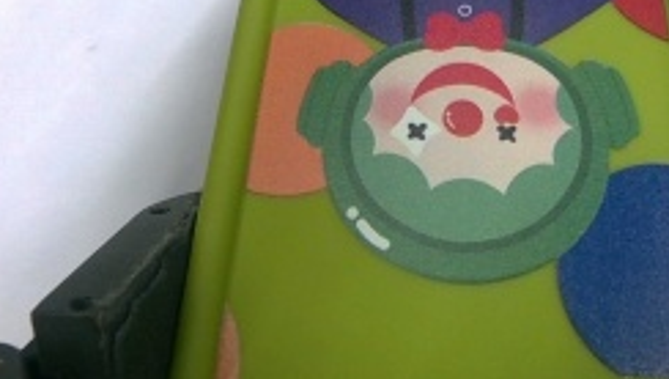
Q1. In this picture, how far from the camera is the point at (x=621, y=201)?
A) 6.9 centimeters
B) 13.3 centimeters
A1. A

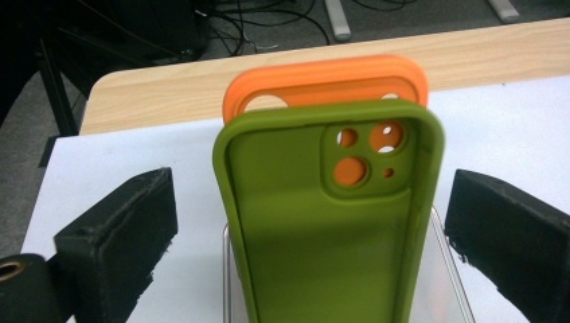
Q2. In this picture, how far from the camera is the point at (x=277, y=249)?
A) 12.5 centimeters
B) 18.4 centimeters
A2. A

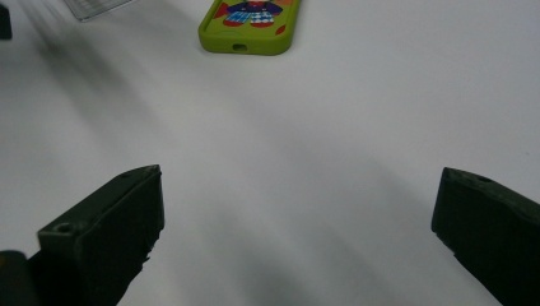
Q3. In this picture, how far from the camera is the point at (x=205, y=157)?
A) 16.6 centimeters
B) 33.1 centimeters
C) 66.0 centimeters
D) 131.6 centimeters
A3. A

